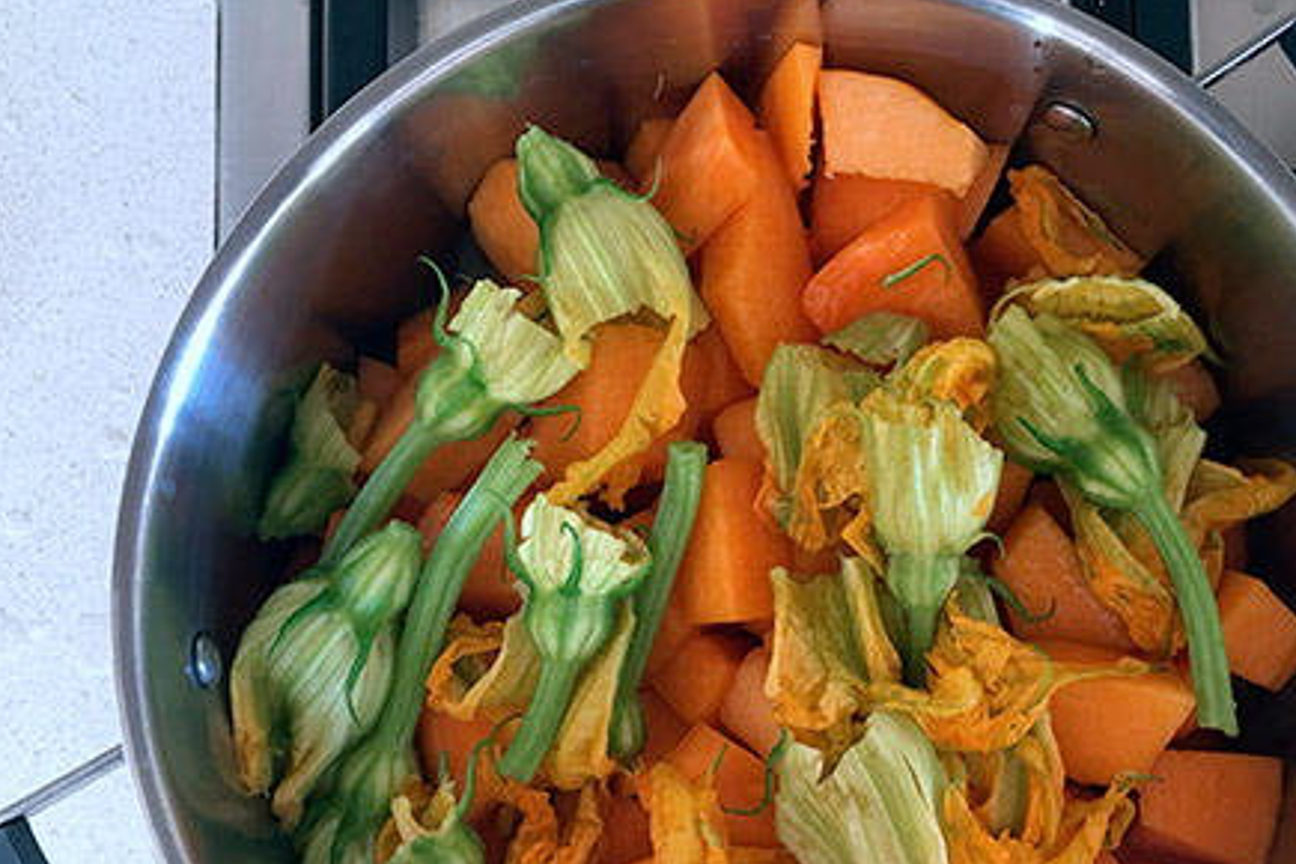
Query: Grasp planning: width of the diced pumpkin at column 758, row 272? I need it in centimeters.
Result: ~2.3 cm
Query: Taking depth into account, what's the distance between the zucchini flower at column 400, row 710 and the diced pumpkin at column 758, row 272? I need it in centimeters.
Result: ~12.0 cm
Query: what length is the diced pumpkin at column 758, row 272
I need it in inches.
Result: ~2.0 in
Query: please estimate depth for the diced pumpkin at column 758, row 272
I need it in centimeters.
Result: ~54.9 cm
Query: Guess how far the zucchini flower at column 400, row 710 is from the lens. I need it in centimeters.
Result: ~53.8 cm
